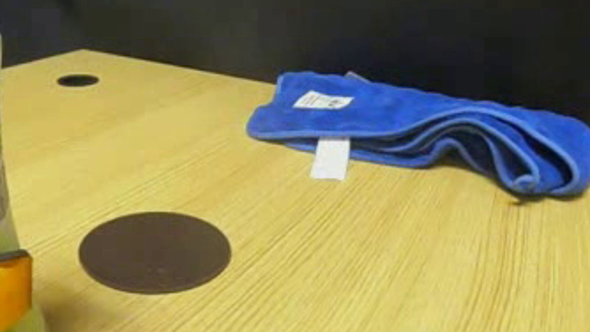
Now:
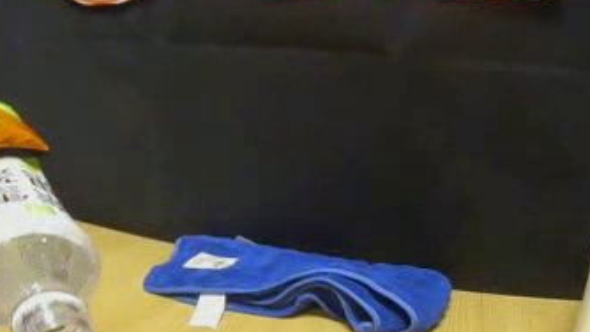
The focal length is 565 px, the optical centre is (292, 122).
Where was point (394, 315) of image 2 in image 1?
[553, 167]
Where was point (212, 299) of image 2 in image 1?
[334, 145]
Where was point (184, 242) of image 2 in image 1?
[287, 80]
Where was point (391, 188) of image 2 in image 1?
[537, 26]
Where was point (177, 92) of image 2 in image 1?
out of view
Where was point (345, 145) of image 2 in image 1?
out of view
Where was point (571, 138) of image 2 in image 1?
out of view
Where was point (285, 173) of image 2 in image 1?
[413, 6]
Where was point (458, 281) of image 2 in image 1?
out of view
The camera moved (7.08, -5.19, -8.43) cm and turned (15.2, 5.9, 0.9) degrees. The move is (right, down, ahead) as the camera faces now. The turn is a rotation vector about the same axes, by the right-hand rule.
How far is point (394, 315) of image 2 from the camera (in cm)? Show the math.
Same point in image 1: (553, 167)
Lens distortion: too large to triangulate
Depth ≈ 50.2 cm
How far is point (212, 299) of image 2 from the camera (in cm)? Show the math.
Same point in image 1: (334, 145)
Lens distortion: too large to triangulate
Depth ≈ 56.8 cm
